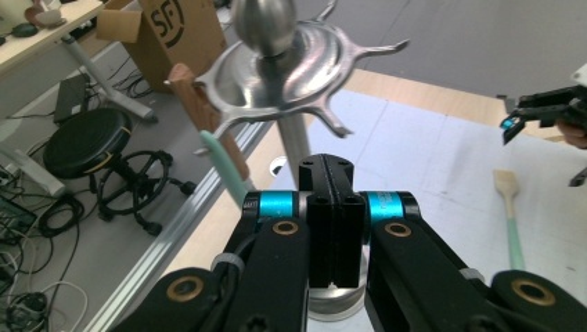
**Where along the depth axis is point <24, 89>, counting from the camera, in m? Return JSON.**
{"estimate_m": 1.49}

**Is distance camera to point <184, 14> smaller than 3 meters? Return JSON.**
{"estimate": true}

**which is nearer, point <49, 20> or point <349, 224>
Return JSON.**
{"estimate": "point <349, 224>"}

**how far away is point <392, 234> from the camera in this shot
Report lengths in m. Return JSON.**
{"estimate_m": 0.07}

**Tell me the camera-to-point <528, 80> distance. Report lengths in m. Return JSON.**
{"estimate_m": 1.45}

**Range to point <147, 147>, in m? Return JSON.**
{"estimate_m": 1.58}

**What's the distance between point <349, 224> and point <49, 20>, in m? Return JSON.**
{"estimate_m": 1.52}

